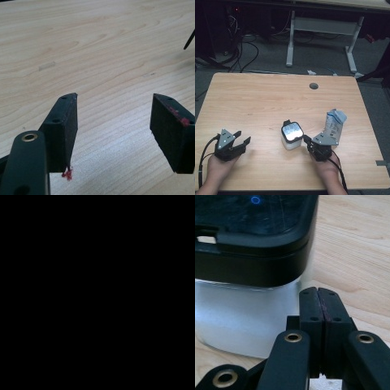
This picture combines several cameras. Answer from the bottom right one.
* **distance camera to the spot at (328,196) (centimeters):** 33.1
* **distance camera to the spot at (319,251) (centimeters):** 22.1
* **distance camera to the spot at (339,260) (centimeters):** 21.0
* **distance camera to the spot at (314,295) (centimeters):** 9.9
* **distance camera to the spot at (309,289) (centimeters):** 11.1
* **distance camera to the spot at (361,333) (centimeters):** 7.4
